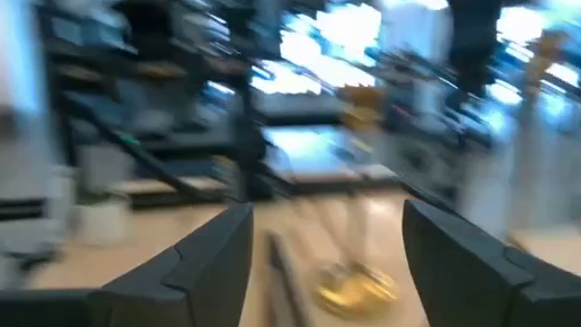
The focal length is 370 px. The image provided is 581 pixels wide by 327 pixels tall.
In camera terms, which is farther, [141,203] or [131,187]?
[131,187]

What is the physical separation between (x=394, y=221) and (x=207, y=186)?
17.05 inches

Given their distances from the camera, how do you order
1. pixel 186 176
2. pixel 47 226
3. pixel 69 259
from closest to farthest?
pixel 69 259 < pixel 47 226 < pixel 186 176

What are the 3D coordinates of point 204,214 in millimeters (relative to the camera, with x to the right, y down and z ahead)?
(-176, 105, 761)

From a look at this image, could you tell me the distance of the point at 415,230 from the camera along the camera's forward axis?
9.7 cm

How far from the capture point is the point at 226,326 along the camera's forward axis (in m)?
0.078

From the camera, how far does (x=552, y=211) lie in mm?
2707

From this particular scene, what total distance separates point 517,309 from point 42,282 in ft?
2.117

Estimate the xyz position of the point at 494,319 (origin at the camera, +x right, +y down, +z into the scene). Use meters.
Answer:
(0.037, 0.028, 0.066)

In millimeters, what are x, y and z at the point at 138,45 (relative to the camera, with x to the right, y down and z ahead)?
(-150, -116, 358)

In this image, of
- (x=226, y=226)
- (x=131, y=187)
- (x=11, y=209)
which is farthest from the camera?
(x=131, y=187)

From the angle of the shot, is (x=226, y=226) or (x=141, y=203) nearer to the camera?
(x=226, y=226)

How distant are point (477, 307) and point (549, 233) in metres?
0.383

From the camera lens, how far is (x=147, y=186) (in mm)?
888

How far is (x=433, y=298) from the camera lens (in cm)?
8.8

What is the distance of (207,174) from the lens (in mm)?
1058

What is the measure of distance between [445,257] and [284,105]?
1158 millimetres

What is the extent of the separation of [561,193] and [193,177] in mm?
3231

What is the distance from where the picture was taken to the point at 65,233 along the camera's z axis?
68.4cm

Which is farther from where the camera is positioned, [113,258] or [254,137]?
[254,137]

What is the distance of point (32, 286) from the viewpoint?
1.746 ft

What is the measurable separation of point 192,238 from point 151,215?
0.734 metres

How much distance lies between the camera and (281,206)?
79.6cm
